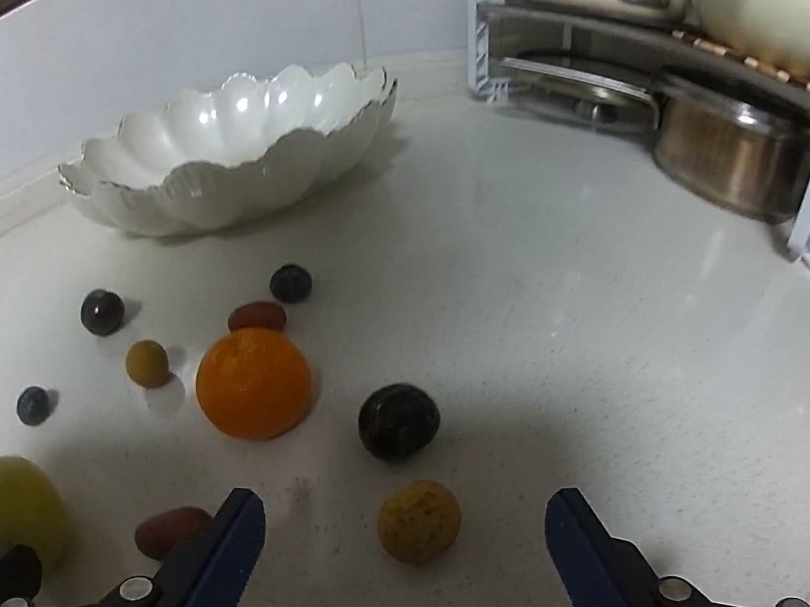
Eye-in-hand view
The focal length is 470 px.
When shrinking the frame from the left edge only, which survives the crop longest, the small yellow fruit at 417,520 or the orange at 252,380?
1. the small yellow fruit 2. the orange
1
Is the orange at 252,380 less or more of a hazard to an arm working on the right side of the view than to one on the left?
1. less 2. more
1
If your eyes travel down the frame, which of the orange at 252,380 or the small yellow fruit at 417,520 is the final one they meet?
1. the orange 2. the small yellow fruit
2
